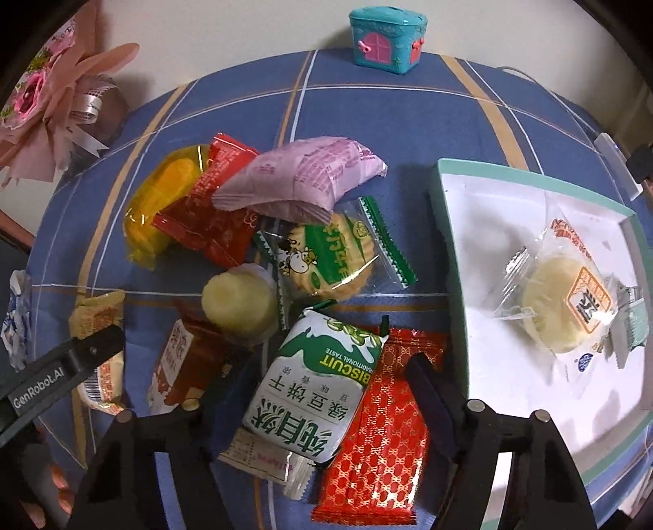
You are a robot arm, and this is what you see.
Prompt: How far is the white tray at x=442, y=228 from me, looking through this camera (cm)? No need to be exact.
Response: 13 cm.

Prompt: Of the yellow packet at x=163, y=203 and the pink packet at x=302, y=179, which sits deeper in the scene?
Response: The yellow packet.

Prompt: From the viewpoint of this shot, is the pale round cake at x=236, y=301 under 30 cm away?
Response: Yes.

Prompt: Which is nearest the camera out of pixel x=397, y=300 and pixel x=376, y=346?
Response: Pixel x=376, y=346.

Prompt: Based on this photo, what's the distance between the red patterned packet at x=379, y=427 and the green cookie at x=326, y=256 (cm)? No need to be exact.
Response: 9 cm.

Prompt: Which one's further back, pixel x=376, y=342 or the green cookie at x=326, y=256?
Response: The green cookie at x=326, y=256.

